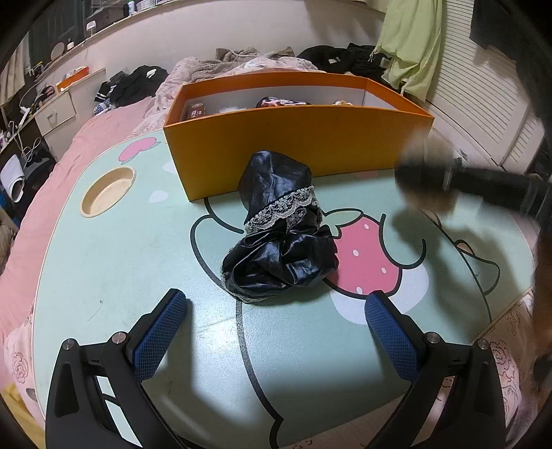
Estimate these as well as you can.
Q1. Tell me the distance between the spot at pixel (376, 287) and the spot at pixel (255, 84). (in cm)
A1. 24.1 cm

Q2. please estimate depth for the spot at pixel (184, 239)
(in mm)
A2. 142 mm

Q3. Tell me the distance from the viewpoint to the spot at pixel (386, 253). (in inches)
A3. 5.4 in

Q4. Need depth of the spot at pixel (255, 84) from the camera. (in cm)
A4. 20.4 cm

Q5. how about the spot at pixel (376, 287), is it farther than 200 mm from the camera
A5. No

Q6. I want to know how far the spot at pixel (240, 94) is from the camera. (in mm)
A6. 208 mm

